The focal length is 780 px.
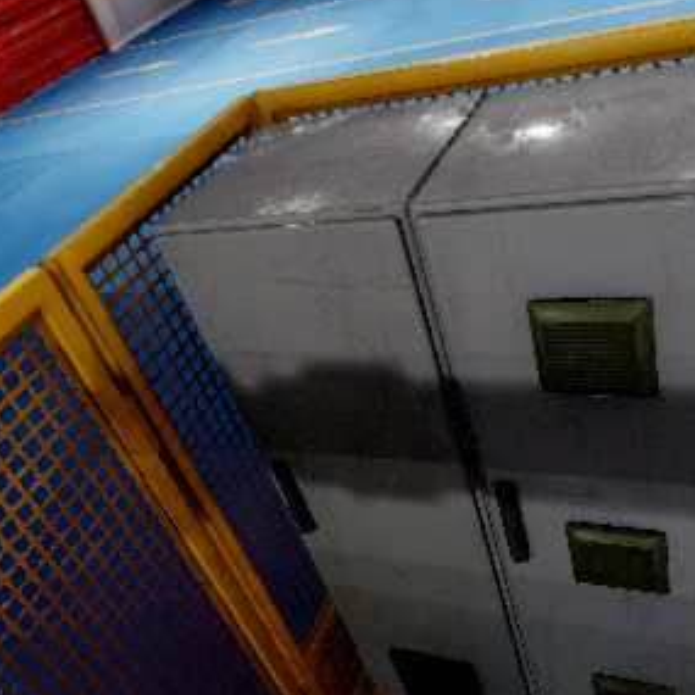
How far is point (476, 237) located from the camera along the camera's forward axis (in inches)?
62.5

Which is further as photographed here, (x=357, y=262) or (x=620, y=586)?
(x=620, y=586)

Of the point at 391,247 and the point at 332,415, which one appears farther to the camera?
the point at 332,415

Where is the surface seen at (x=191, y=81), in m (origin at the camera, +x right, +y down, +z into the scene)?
(-2.55, -4.29, 13.57)

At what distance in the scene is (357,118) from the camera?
2.19 meters

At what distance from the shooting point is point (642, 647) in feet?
7.13

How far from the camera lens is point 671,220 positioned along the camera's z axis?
55.2 inches

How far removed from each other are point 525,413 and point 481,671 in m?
1.27

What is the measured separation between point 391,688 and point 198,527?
4.29 ft

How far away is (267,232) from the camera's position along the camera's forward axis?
1.81 meters

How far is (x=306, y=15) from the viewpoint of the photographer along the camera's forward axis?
1522cm

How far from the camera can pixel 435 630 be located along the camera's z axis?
2569mm

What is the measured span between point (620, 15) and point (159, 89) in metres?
7.63

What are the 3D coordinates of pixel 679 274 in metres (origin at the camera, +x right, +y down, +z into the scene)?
(0.62, -0.13, 1.46)

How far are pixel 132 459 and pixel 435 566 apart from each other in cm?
96

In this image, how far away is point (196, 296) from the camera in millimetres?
2030

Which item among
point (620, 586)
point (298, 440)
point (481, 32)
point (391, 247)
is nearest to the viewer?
point (391, 247)

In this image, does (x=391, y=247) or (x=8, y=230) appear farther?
(x=8, y=230)

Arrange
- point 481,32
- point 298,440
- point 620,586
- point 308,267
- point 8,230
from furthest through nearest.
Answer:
point 481,32 > point 8,230 > point 298,440 > point 620,586 > point 308,267

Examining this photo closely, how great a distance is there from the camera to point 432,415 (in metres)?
1.94

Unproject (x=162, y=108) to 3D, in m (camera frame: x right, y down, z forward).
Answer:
(-2.84, -3.60, 12.66)

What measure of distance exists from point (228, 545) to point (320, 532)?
0.30m

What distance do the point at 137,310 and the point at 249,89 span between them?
6.18m
